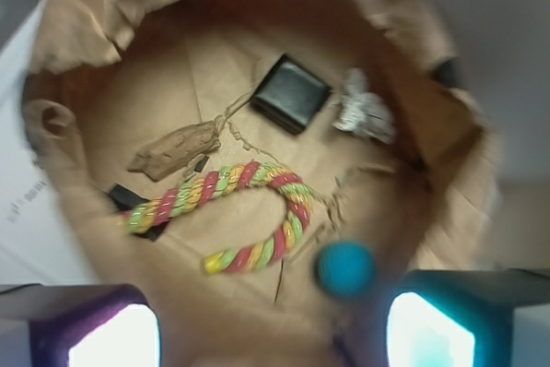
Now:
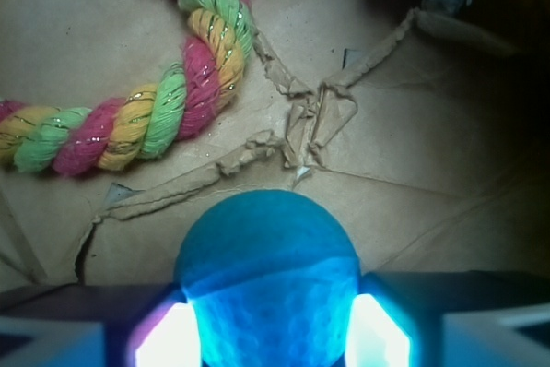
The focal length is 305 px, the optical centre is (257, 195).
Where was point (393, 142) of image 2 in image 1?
[367, 204]
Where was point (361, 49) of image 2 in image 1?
[344, 175]
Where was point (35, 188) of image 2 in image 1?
[256, 271]
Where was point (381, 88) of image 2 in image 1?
[356, 187]
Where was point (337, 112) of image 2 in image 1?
[344, 202]
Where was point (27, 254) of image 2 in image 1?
[261, 295]
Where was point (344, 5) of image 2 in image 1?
[332, 160]
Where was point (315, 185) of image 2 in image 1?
[346, 231]
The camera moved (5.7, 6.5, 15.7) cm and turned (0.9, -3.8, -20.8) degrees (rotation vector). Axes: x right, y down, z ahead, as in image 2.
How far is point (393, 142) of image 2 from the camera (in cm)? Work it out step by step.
Same point in image 1: (367, 204)
Lens distortion: small
Without the rotation = (367, 204) rotated by (-0.9, 3.8, 20.8) degrees = (379, 252)
Disparity in y = 252 - 142 = 110 px
Pixels from centre = 252 - 195 = 57 px
Depth = (focal length * move down - pixels from centre * move ahead) / disparity = (305 * 6.5 - 57 * 15.7) / 110 = (1982.5 - 894.9) / 110 = 1087.6 / 110 = 9.9 cm
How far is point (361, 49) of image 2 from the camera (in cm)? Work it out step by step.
Same point in image 1: (344, 175)
Lens distortion: small
Without the rotation = (344, 175) rotated by (-0.9, 3.8, 20.8) degrees = (367, 216)
Disparity in y = 216 - 49 = 167 px
Pixels from centre = 216 - 195 = 21 px
Depth = (focal length * move down - pixels from centre * move ahead) / disparity = (305 * 6.5 - 21 * 15.7) / 167 = (1982.5 - 329.7) / 167 = 1652.8 / 167 = 9.9 cm
